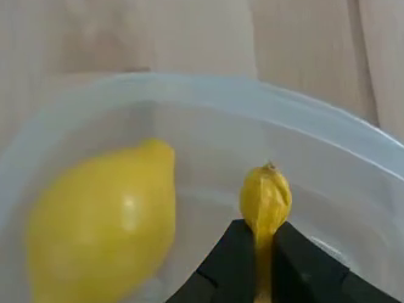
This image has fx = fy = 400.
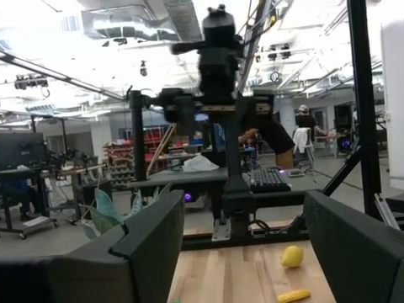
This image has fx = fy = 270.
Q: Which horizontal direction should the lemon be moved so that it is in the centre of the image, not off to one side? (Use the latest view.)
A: Left.
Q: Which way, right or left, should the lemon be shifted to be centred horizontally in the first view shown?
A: Right.
